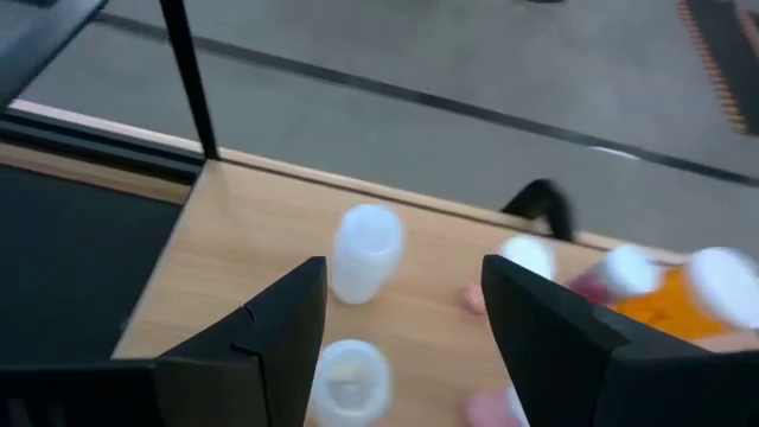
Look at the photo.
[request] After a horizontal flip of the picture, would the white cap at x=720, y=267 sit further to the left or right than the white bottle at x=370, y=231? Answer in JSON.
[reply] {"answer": "left"}
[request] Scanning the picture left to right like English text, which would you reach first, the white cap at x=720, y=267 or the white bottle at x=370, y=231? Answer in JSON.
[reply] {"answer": "the white bottle"}
